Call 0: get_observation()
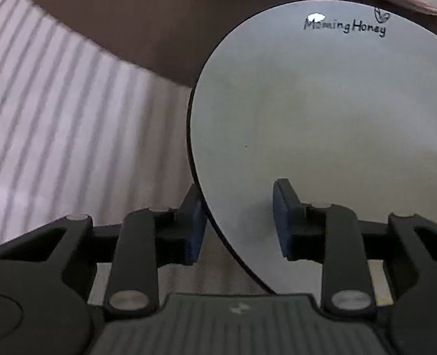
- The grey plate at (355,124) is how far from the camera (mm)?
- Looking through the camera, the grey plate at (355,124) is about 202 mm away.
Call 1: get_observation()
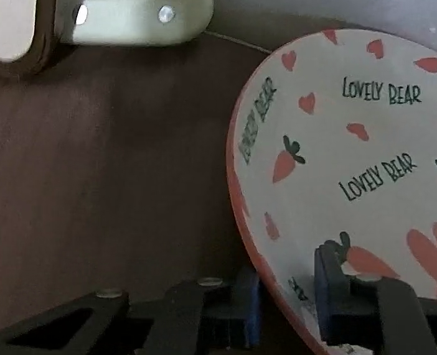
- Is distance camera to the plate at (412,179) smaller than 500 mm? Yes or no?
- yes
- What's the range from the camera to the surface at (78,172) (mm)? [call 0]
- The surface at (78,172) sits 186 mm from the camera.
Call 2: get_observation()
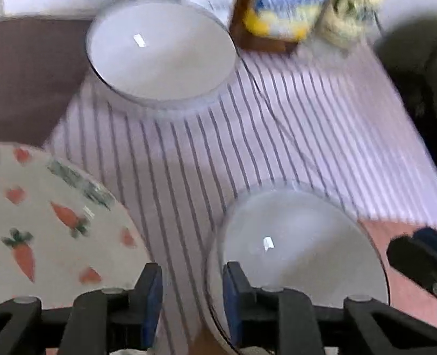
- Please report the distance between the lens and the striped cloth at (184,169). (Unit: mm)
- Along the camera's viewing axis, the striped cloth at (184,169) is 327 mm out.
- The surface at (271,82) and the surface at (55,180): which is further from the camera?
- Comparing how far the surface at (271,82) and the surface at (55,180) are from the camera, the farther is the surface at (271,82).
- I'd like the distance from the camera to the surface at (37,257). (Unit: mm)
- The surface at (37,257) sits 238 mm from the camera.
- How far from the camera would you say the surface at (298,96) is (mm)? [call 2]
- Judging by eye, the surface at (298,96) is 409 mm from the camera.
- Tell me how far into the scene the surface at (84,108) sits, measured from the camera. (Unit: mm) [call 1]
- The distance between the lens and the surface at (84,108) is 198 mm.
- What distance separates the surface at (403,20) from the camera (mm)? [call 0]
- The range from the camera to the surface at (403,20) is 201 mm.
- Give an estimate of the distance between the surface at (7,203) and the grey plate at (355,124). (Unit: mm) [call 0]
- Straight-line distance, the surface at (7,203) to the grey plate at (355,124): 192 mm.
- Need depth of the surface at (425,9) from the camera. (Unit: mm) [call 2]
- From where the picture was taken, the surface at (425,9) is about 487 mm away.
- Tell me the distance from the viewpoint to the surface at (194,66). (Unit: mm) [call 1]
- The estimated depth of the surface at (194,66) from the camera is 227 mm.
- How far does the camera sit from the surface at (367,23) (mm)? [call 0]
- From where the picture was taken, the surface at (367,23) is about 203 mm away.
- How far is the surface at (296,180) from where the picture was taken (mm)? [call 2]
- The surface at (296,180) is at a depth of 354 mm.
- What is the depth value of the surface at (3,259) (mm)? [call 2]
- The image puts the surface at (3,259) at a depth of 231 mm.
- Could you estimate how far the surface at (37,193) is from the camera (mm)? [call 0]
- The surface at (37,193) is at a depth of 178 mm.
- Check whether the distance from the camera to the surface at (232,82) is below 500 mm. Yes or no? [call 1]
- yes
